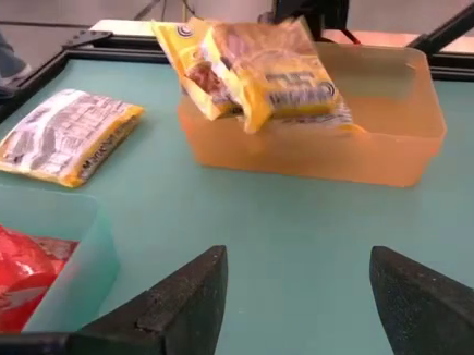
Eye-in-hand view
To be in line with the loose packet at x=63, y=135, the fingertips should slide 231 mm left.
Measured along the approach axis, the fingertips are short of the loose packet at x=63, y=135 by 281 mm.
